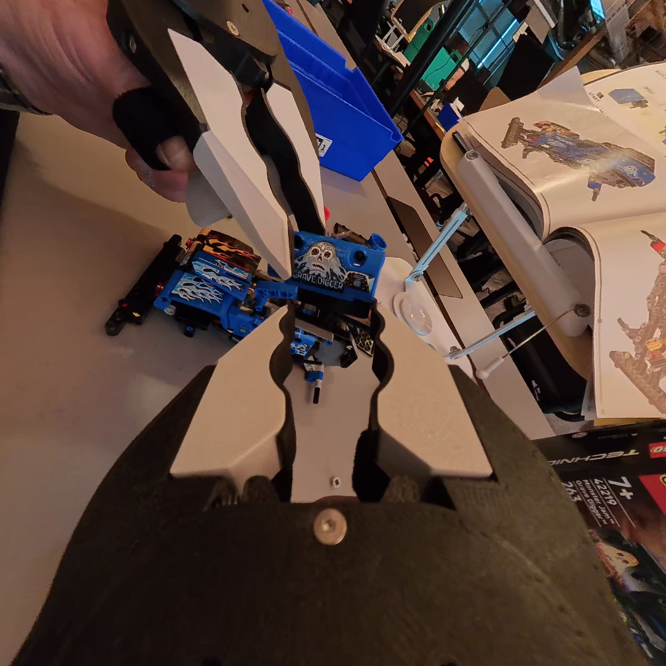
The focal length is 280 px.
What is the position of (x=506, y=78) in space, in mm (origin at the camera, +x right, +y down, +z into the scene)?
(1012, -1481, 1629)

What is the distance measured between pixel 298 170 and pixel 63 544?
219 millimetres

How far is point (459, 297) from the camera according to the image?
556 mm

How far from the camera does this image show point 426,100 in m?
2.098

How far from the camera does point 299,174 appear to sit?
0.145 metres

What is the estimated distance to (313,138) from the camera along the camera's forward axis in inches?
6.43

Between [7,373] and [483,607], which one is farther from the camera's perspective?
[7,373]

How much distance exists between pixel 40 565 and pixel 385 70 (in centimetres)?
288.6

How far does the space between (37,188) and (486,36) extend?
7.509 metres

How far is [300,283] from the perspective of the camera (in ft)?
0.473

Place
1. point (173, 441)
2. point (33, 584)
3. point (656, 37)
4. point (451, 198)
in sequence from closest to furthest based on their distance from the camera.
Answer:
point (173, 441) → point (33, 584) → point (451, 198) → point (656, 37)

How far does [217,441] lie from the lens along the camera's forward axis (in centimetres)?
6.8

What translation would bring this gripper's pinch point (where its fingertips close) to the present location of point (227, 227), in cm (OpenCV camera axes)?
(-11.3, -9.7, 14.4)

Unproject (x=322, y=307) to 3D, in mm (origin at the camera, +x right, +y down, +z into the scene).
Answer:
(-6, -14, 151)

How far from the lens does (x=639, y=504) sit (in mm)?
174

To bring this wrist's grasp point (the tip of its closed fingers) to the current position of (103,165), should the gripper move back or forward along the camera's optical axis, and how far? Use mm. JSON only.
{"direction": "forward", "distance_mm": 96}

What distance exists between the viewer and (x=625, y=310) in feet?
0.637

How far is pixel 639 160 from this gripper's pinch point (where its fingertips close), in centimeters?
31.7

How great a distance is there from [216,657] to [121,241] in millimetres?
269

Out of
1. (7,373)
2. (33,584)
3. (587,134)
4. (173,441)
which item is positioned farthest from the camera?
(587,134)

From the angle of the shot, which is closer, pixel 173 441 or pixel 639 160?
pixel 173 441

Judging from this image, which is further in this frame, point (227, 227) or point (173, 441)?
point (227, 227)

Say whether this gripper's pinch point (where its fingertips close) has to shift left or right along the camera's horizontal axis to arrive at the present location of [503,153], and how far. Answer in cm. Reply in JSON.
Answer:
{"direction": "right", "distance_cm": 16.4}

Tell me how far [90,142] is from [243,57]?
0.210 m

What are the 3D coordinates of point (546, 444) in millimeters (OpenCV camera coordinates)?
(192, 100, 250)

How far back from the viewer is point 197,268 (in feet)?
0.588

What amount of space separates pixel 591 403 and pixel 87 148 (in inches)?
18.17
